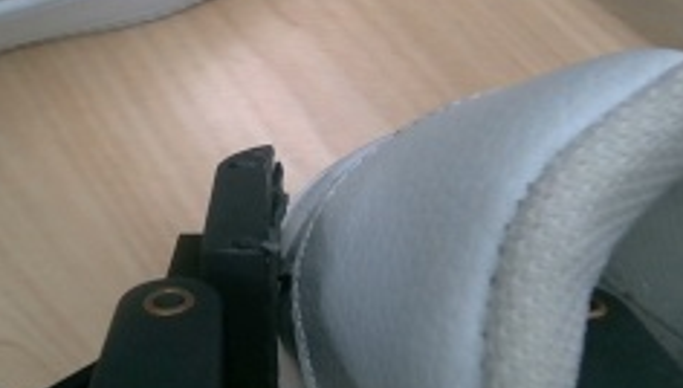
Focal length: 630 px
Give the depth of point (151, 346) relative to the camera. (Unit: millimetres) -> Approx. 65mm.
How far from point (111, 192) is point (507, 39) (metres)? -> Approx. 0.136m.
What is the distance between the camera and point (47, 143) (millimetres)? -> Approx. 186mm.
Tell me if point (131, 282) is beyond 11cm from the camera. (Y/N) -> Y.
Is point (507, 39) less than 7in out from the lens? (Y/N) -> N.
